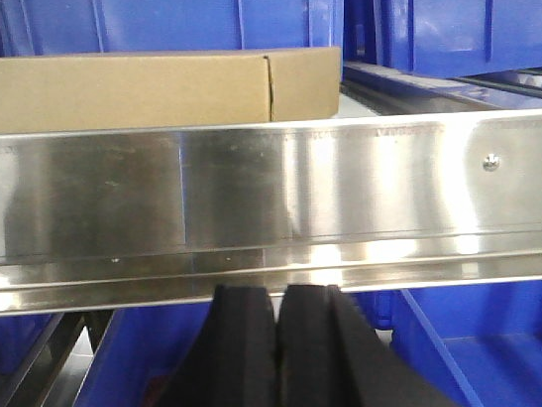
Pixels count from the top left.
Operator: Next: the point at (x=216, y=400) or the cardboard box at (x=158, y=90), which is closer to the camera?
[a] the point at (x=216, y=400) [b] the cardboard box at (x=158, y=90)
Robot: [a]
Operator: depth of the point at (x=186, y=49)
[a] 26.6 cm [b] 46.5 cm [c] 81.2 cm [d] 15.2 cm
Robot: [b]
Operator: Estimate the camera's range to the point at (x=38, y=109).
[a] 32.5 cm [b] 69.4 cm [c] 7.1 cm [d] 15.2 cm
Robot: [a]
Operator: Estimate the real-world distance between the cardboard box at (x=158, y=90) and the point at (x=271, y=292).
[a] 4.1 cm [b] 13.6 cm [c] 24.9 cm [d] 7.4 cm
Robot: [b]
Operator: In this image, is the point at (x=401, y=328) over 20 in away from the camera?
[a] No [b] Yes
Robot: [b]
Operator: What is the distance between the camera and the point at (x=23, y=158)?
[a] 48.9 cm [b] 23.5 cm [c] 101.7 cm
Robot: [b]
